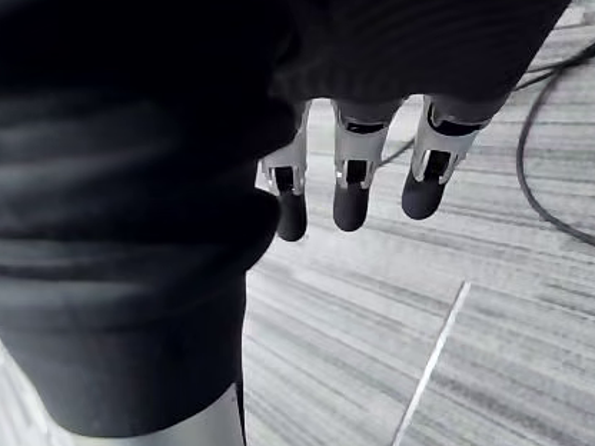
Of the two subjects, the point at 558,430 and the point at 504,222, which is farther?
the point at 504,222

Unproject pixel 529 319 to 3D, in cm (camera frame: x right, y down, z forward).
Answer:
(25.5, 10.5, 45.2)

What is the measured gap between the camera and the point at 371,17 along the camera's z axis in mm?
70

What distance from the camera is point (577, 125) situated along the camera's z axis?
1.607 ft

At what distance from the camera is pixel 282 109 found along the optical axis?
0.198 feet

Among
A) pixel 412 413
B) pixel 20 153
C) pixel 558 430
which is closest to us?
pixel 20 153

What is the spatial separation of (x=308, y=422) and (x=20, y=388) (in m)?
1.28

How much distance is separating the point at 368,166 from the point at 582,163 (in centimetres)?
40.5

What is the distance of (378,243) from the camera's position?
0.63m

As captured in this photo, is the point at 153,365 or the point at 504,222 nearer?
the point at 153,365

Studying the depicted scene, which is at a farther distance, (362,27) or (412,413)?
(412,413)

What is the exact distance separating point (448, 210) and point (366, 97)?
0.51m

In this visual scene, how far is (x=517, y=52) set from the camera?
0.09 metres

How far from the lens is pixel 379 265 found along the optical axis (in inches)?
24.30

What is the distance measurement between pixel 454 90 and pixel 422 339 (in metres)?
0.48

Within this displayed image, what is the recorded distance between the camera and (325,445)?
574 mm

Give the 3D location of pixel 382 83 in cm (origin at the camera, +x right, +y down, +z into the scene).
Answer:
(1.7, -2.8, 8.9)

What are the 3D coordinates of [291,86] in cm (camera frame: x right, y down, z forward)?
(-0.1, -2.2, 7.5)

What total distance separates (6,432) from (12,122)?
180.7 cm

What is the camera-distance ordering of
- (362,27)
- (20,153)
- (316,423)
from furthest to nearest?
(316,423)
(362,27)
(20,153)

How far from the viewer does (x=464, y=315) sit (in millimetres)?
504

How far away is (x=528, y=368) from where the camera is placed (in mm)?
435

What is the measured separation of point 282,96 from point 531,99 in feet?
1.87
